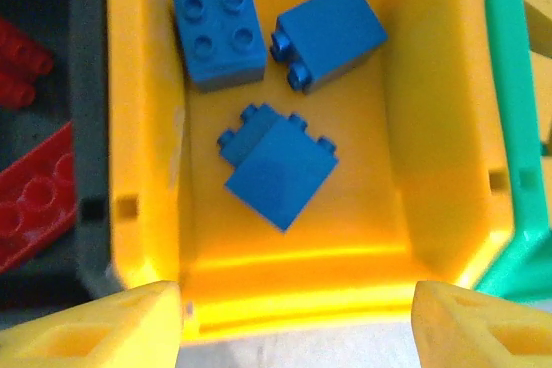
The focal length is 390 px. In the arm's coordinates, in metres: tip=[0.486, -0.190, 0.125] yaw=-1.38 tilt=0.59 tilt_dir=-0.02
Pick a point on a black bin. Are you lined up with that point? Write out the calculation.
Black bin: at (88, 63)
Going straight down, the gripper lands at: (269, 254)
Error right in the image ≈ -0.058 m
Error up in the image ≈ 0.064 m
Image right, in the arm's axes = (cos(yaw), sin(yaw)) = (cos(-1.38), sin(-1.38)) = (0.190, -0.982)
Image up, in the arm's axes = (-sin(yaw), cos(yaw)) = (0.982, 0.190)
Move = error right * image right + error up * image up = -0.058 * (0.190, -0.982) + 0.064 * (0.982, 0.190) = (0.052, 0.069) m
Goal = tip + move = (0.486, -0.190) + (0.052, 0.069) = (0.538, -0.121) m
Length of the move = sqrt(0.052^2 + 0.069^2) = 0.086 m
Lined up (within 0.02 m)? 0.086 >= 0.02, so no
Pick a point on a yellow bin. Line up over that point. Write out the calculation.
Yellow bin: at (436, 113)
Going straight down, the gripper lands at: (269, 254)
Error right in the image ≈ 0.060 m
Error up in the image ≈ 0.057 m
Image right, in the arm's axes = (cos(yaw), sin(yaw)) = (cos(-1.38), sin(-1.38)) = (0.190, -0.982)
Image up, in the arm's axes = (-sin(yaw), cos(yaw)) = (0.982, 0.190)
Move = error right * image right + error up * image up = 0.060 * (0.190, -0.982) + 0.057 * (0.982, 0.190) = (0.067, -0.048) m
Goal = tip + move = (0.486, -0.190) + (0.067, -0.048) = (0.553, -0.238) m
Length of the move = sqrt(0.067^2 + (-0.048)^2) = 0.082 m
Lined up to begin with (within 0.02 m)? 0.082 >= 0.02, so no
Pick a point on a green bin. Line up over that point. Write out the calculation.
Green bin: at (499, 52)
Going straight down, the gripper lands at: (269, 254)
Error right in the image ≈ 0.070 m
Error up in the image ≈ 0.071 m
Image right, in the arm's axes = (cos(yaw), sin(yaw)) = (cos(-1.38), sin(-1.38)) = (0.190, -0.982)
Image up, in the arm's axes = (-sin(yaw), cos(yaw)) = (0.982, 0.190)
Move = error right * image right + error up * image up = 0.070 * (0.190, -0.982) + 0.071 * (0.982, 0.190) = (0.083, -0.055) m
Goal = tip + move = (0.486, -0.190) + (0.083, -0.055) = (0.569, -0.245) m
Length of the move = sqrt(0.083^2 + (-0.055)^2) = 0.100 m
Lined up to begin with (within 0.02 m)? 0.100 >= 0.02, so no
